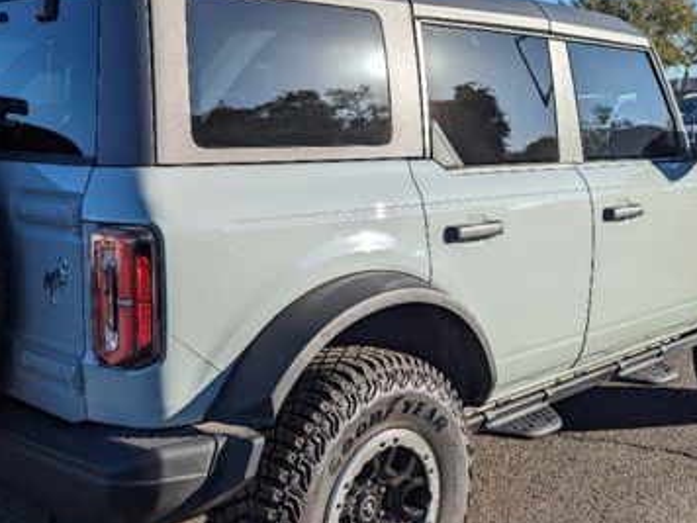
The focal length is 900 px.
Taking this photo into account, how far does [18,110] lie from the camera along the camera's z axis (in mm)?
2737

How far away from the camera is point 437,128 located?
3.14m

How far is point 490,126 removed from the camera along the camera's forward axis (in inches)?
132

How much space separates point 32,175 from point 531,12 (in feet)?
7.01

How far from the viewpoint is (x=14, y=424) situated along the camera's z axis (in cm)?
251

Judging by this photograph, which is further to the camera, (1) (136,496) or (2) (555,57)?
(2) (555,57)

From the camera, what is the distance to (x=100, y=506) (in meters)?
2.23

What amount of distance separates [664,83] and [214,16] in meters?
2.65

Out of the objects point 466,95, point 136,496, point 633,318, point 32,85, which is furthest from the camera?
point 633,318

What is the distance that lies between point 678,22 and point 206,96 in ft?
133

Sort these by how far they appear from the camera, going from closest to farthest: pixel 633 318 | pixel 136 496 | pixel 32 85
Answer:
pixel 136 496, pixel 32 85, pixel 633 318

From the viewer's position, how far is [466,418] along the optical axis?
10.5 feet

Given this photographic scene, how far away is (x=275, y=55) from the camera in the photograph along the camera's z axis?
2694 mm

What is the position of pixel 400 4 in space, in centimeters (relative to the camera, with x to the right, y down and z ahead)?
(17, -87, 308)

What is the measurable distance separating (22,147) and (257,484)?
123 centimetres

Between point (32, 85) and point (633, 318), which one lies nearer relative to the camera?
point (32, 85)

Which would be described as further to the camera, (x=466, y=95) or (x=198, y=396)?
(x=466, y=95)

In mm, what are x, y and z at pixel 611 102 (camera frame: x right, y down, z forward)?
(1153, -697, 4018)

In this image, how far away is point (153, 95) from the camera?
2350 mm

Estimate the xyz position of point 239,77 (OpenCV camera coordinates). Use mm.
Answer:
(-315, -532, 2591)

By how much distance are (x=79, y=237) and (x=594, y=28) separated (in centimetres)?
261

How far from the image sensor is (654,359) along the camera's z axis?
419cm

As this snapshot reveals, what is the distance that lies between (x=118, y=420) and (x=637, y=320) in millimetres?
2495
